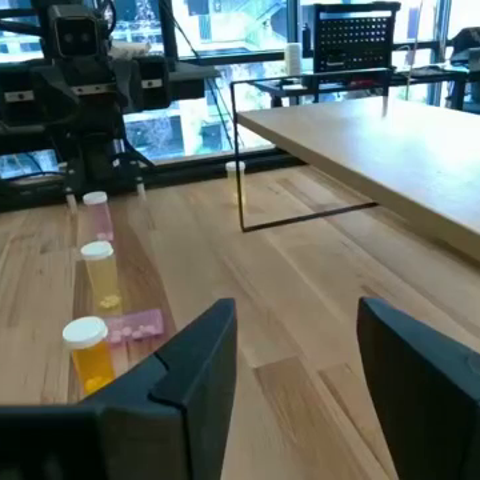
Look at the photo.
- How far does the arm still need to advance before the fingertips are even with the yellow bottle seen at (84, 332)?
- Approx. 5.5 in.
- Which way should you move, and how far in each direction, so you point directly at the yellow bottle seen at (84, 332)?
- Left 4.9 in, then down 3.7 in.
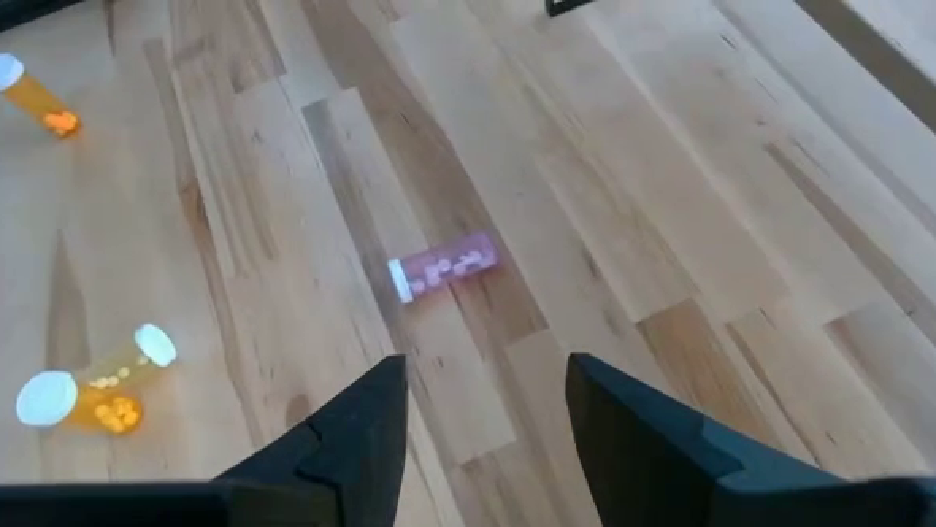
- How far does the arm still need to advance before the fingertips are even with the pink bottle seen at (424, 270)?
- Approx. 7.9 in.
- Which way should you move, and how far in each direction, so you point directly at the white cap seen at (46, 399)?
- Left 8.2 in, then down 3.3 in.
